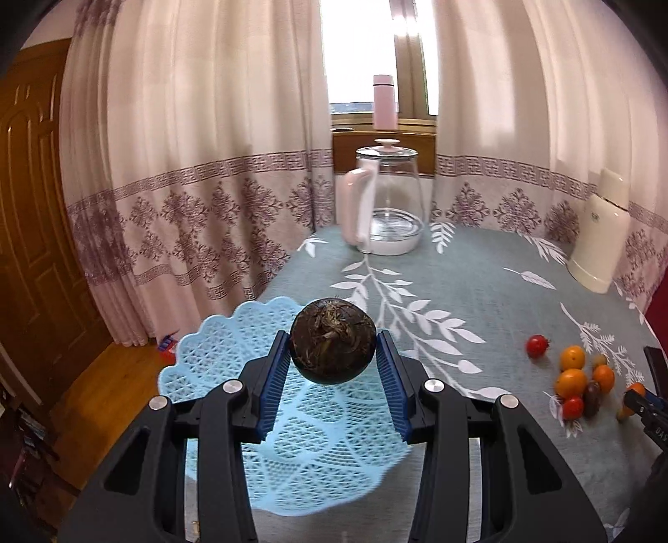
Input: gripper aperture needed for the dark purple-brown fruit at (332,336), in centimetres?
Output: 3.9 centimetres
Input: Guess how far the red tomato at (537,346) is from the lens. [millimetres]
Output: 232 millimetres
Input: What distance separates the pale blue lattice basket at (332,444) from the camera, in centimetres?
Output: 18.7 centimetres
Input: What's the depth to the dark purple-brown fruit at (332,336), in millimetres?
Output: 109 millimetres
